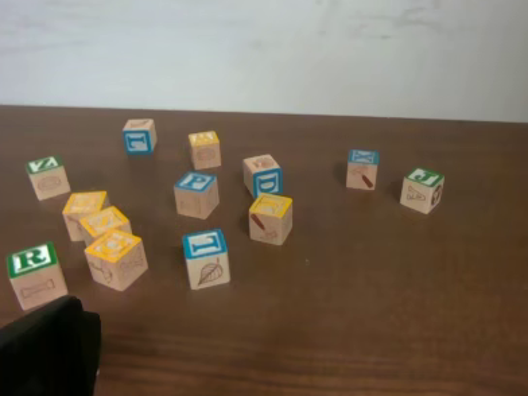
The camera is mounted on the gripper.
1. How far does the yellow block seen at (270, 205) sit from the gripper fingertips?
0.282m
